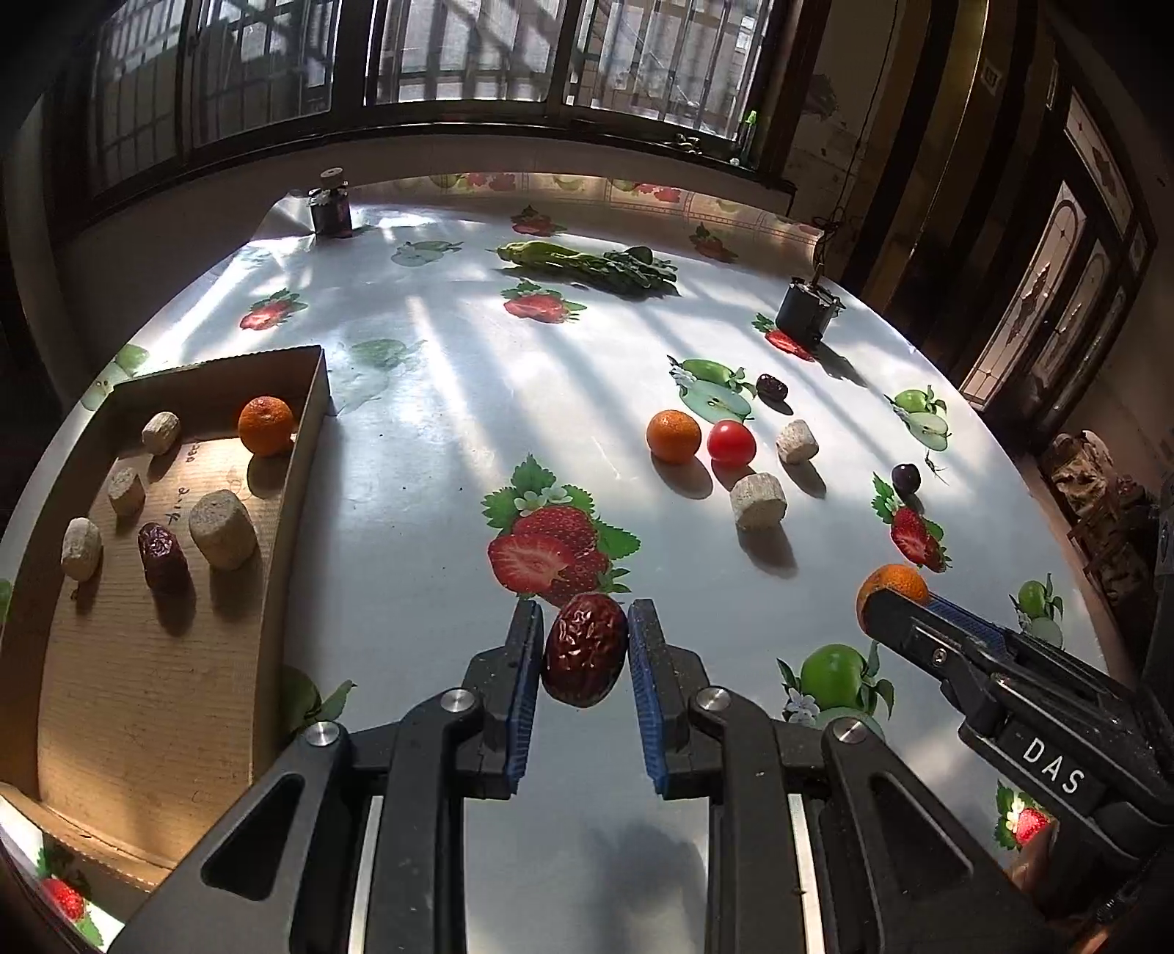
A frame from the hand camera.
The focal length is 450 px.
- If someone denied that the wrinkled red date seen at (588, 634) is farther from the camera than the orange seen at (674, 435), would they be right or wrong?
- Right
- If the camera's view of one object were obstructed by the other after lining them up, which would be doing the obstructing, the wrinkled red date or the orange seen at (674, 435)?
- The wrinkled red date
